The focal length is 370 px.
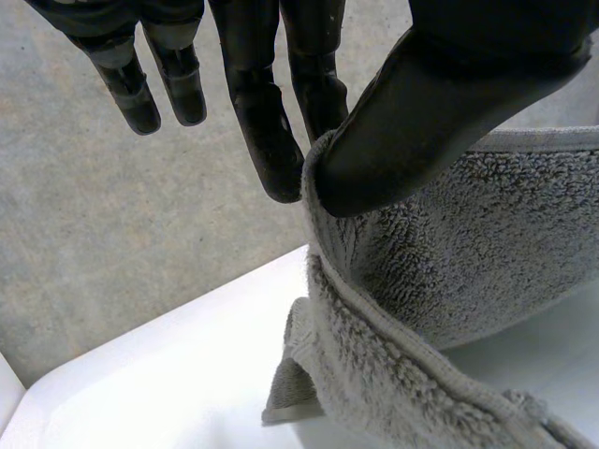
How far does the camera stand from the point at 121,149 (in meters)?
0.62

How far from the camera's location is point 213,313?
60.5cm

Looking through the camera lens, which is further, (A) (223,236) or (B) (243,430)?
(A) (223,236)

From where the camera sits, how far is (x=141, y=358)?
0.53 meters

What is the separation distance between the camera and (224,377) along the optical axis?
42.2 centimetres

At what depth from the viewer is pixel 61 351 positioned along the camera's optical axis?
2.044 ft

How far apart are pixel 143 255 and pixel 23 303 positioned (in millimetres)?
196

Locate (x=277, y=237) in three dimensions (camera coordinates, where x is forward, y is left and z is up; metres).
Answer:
(0.757, 0.047, -0.020)

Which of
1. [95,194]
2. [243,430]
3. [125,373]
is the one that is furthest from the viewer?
[95,194]

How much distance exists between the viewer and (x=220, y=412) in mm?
370

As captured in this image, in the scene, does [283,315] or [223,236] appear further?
[223,236]

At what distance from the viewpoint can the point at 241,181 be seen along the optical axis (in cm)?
71.3

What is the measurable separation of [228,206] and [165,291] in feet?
0.65

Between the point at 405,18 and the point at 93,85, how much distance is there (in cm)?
66.1

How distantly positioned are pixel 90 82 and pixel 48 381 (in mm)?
488

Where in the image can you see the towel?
(449, 253)

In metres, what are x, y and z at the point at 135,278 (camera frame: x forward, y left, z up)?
(0.657, 0.297, -0.091)

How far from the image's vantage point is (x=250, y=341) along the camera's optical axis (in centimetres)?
48.0
